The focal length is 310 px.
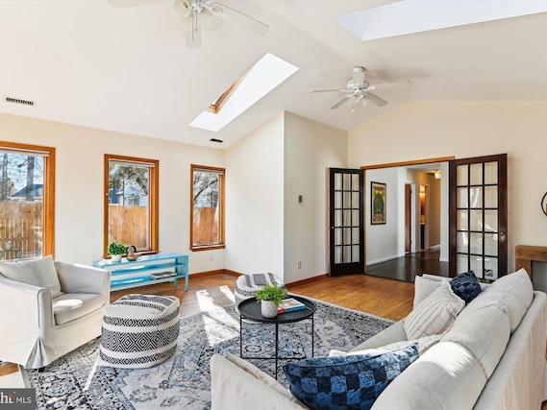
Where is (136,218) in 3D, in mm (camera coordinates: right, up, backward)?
(-2273, -222, -5194)

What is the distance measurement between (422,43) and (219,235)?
4.64 metres

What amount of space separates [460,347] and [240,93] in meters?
4.38

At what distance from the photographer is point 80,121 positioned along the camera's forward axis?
434 centimetres

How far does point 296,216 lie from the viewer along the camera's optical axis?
5223mm

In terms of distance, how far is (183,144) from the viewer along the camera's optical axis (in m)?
5.63

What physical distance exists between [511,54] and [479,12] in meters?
0.77

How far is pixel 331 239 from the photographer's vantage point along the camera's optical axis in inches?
228

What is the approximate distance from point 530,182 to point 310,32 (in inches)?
144

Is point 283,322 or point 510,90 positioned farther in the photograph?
point 510,90

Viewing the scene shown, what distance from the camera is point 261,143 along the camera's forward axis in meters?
5.42

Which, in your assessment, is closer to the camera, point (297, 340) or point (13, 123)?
point (297, 340)

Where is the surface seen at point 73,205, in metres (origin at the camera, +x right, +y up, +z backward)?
(-2.81, 0.00, -4.43)

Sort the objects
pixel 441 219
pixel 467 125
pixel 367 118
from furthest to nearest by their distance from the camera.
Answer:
pixel 441 219
pixel 367 118
pixel 467 125

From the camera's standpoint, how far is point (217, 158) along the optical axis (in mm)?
6138

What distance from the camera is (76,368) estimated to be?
100 inches

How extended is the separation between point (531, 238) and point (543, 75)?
2.17 metres

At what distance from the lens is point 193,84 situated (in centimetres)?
384

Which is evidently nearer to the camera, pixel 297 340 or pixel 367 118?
pixel 297 340

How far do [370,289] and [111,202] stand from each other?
14.2ft

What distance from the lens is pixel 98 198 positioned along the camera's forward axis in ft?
15.4

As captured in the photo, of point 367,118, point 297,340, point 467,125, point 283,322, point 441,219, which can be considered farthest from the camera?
point 441,219

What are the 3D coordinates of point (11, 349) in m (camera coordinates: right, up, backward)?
(-2.13, -1.18, -2.56)
